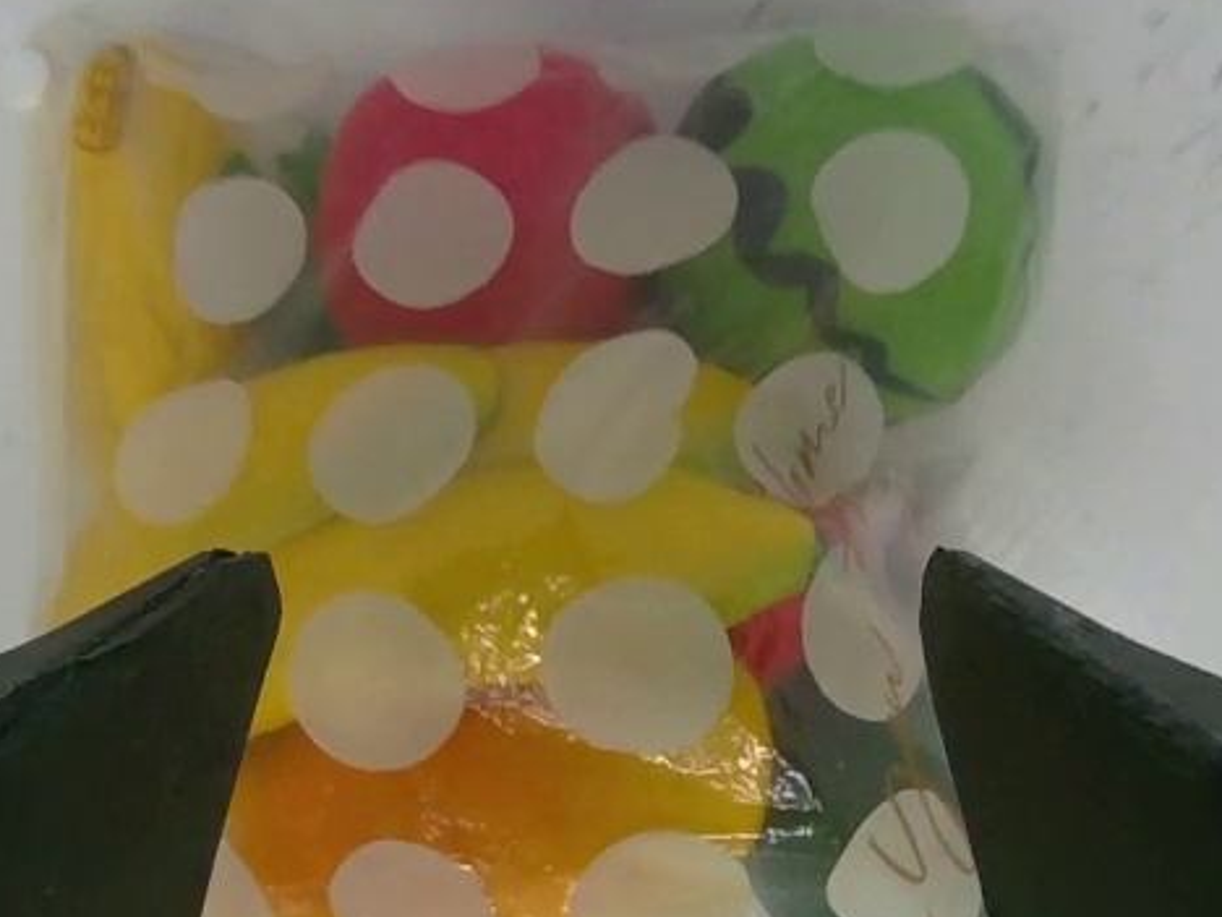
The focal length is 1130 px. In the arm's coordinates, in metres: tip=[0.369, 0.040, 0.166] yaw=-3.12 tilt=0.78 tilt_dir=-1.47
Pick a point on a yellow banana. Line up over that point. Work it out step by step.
Yellow banana: at (523, 531)
Spot straight below the gripper: (597, 516)
Gap right in the picture ≈ -0.012 m
Gap up in the picture ≈ -0.003 m
Picture right, in the arm's axes = (cos(yaw), sin(yaw)) = (cos(-3.12), sin(-3.12)) = (-1.000, -0.022)
Picture up, in the arm's axes = (-sin(yaw), cos(yaw)) = (0.022, -1.000)
Move = gap right × picture right + gap up × picture up = -0.012 × (-1.000, -0.022) + (-0.003) × (0.022, -1.000) = (0.012, 0.003) m
Goal = tip + move = (0.369, 0.040) + (0.012, 0.003) = (0.381, 0.043) m
Length of the move = √(0.012² + 0.003²) = 0.012 m
Lined up to begin with (within 0.02 m)? 0.012 < 0.02, so yes
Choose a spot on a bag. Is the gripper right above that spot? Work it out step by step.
Bag: at (588, 583)
Spot straight below the gripper: (597, 516)
Gap right in the picture ≈ 0.000 m
Gap up in the picture ≈ -0.011 m
Picture right, in the arm's axes = (cos(yaw), sin(yaw)) = (cos(-3.12), sin(-3.12)) = (-1.000, -0.022)
Picture up, in the arm's axes = (-sin(yaw), cos(yaw)) = (0.022, -1.000)
Move = gap right × picture right + gap up × picture up = 0.000 × (-1.000, -0.022) + (-0.011) × (0.022, -1.000) = (0.000, 0.011) m
Goal = tip + move = (0.369, 0.040) + (0.000, 0.011) = (0.369, 0.051) m
Length of the move = √(0.000² + 0.011²) = 0.011 m
Lined up (within 0.02 m)? 0.011 < 0.02, so yes
